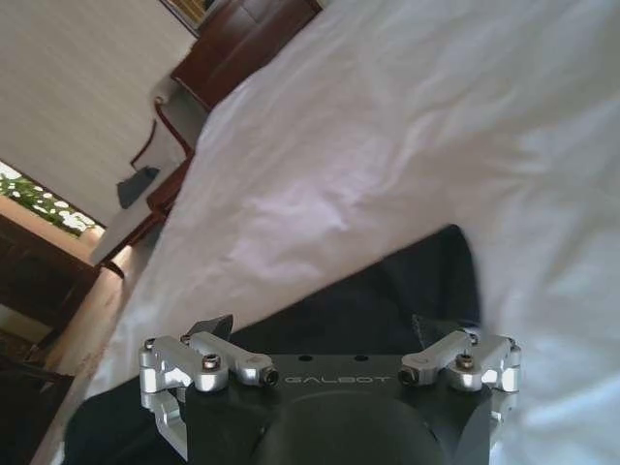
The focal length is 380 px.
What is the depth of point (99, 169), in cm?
384.0
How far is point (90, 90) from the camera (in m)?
3.375
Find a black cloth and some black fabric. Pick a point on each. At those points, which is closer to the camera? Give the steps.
Black cloth: at (412, 297), depth: about 29.1 cm
Black fabric: at (130, 189), depth: about 359.8 cm
Depths: 29.1 < 359.8
Closer to the camera: black cloth
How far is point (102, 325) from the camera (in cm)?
326.2
